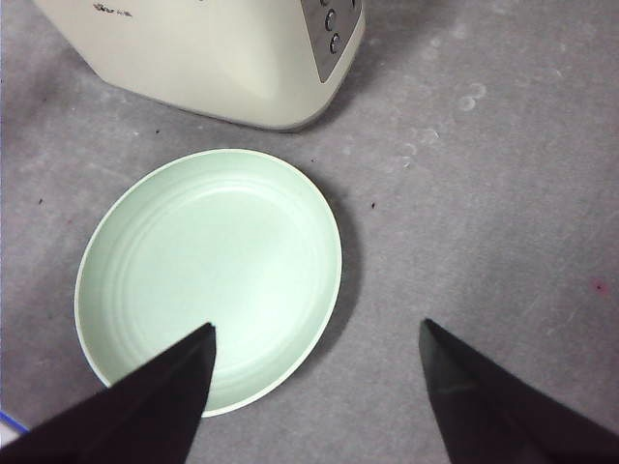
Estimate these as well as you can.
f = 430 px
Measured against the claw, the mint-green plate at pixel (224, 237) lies left.
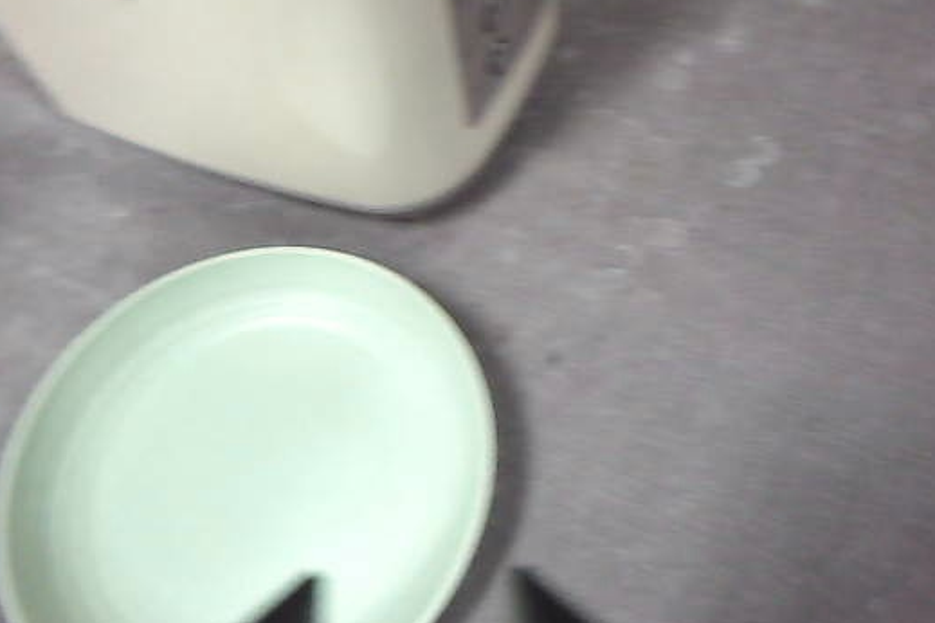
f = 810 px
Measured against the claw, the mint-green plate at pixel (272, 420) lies left.
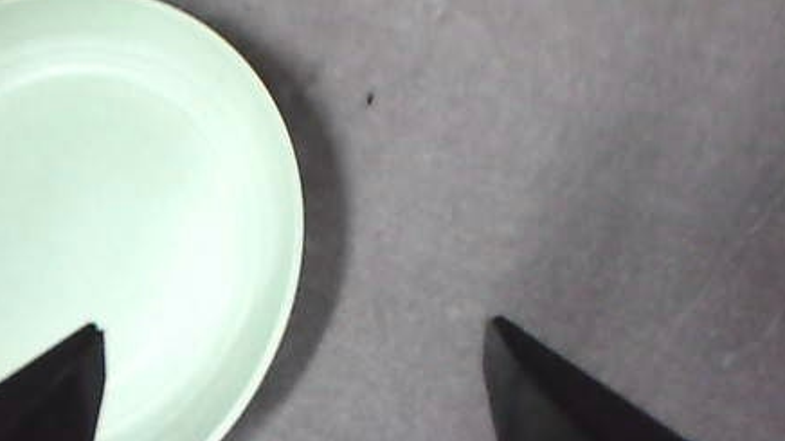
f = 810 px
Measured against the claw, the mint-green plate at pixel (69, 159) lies left.
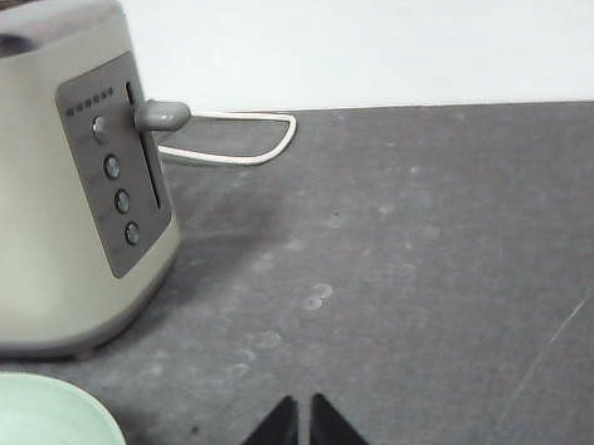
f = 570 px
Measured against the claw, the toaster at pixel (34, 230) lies left.
